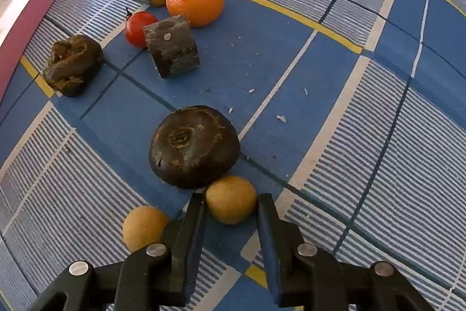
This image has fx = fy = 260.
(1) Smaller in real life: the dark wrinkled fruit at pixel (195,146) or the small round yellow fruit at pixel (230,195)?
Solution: small round yellow fruit
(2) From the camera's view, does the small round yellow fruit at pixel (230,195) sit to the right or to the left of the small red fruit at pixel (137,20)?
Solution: right
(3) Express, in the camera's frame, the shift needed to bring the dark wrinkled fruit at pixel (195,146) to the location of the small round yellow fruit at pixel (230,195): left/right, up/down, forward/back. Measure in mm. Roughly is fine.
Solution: right 16, down 21, back 5
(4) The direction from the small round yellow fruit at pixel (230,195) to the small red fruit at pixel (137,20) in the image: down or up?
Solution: up
